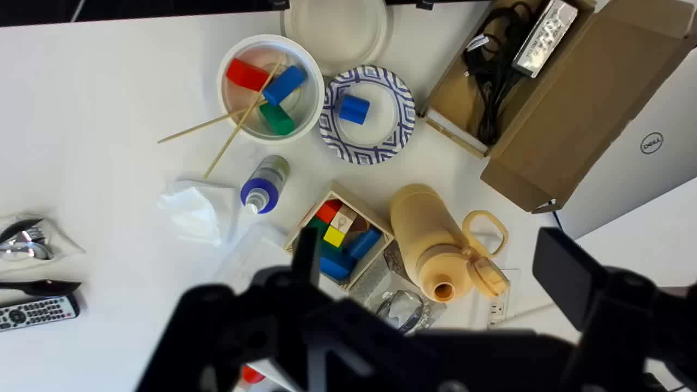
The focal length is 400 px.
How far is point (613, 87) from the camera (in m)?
0.571
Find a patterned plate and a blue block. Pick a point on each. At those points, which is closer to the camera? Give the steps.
Patterned plate: pixel (368, 82), depth: about 61.6 cm
Blue block: pixel (356, 249), depth: about 69.4 cm
Compare the depths: 61.6 < 69.4
Closer to the camera: patterned plate
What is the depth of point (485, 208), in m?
0.700
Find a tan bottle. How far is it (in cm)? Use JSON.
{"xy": [448, 264], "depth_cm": 51.3}
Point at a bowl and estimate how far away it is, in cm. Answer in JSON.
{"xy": [260, 49], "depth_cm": 57.0}
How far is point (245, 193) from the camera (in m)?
0.528
